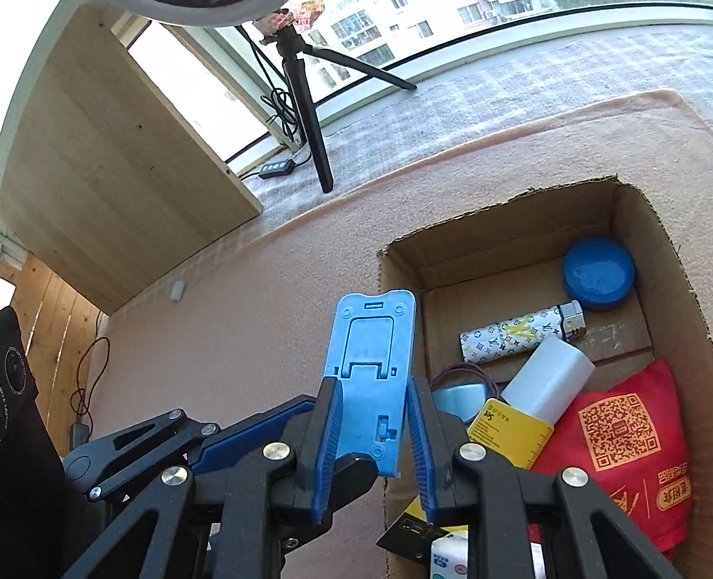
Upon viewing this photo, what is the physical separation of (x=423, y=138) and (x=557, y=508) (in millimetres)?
363

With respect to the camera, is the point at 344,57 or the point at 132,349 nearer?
the point at 344,57

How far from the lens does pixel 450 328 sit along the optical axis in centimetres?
23.0

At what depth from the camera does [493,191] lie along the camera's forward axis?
0.27 m

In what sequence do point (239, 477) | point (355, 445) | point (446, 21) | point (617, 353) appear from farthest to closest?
point (446, 21), point (617, 353), point (355, 445), point (239, 477)

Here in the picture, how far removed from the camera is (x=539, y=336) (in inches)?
7.11

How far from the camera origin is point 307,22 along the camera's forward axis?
0.28m

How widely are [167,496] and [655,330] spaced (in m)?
0.24

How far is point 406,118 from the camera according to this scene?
37.8 cm

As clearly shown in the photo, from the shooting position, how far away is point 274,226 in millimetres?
413

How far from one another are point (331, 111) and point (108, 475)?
49.6 centimetres

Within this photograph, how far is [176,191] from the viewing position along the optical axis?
0.41m

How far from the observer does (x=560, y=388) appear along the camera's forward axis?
0.470ft

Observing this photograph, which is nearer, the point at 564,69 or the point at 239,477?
the point at 239,477

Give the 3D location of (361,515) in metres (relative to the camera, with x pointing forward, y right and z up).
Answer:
(0.204, 0.002, -0.161)

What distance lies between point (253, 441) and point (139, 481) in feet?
0.16

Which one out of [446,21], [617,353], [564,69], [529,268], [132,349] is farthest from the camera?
[132,349]

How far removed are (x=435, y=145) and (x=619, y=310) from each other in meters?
0.24

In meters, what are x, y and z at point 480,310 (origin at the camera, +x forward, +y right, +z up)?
(0.224, 0.085, -0.014)

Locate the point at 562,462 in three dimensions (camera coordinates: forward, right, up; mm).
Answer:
(124, 98, -83)

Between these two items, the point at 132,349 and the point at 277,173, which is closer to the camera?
the point at 277,173

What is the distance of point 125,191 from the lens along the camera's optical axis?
40.5 centimetres

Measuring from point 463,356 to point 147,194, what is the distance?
46.3cm
